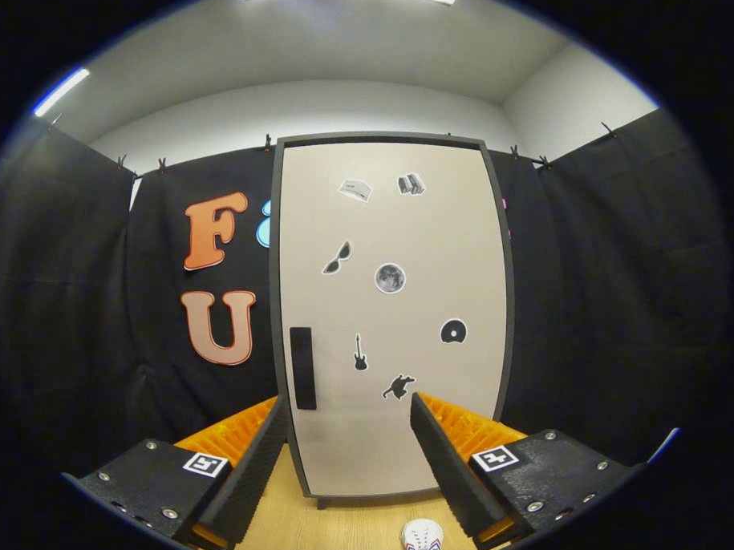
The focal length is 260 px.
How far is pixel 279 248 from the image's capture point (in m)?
0.366

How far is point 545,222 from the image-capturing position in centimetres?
99.8

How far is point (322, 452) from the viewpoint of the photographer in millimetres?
338

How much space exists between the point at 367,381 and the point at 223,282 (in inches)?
25.61

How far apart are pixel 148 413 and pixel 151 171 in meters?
1.190

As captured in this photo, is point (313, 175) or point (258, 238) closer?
point (313, 175)

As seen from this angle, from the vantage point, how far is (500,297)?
0.371 metres

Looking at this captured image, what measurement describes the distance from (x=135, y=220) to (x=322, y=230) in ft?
3.166

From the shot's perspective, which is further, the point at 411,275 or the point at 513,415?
the point at 513,415

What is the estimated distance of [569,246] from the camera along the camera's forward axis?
93.7 centimetres

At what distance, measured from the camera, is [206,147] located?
0.928 meters

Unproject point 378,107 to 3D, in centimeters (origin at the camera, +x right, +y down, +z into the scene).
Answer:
(7.8, -99.1, 108.5)

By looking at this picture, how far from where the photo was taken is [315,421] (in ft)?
1.120

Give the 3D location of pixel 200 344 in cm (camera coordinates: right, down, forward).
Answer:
(-55.7, 26.2, 72.9)

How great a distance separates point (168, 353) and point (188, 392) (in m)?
0.182

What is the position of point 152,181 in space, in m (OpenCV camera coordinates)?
(-0.940, -0.507, 0.806)

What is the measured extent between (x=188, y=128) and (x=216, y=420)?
158.7 cm

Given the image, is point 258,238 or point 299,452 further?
point 258,238

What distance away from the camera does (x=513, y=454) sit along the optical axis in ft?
0.200

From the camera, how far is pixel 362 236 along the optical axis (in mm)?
373

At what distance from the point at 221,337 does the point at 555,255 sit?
55.29 inches
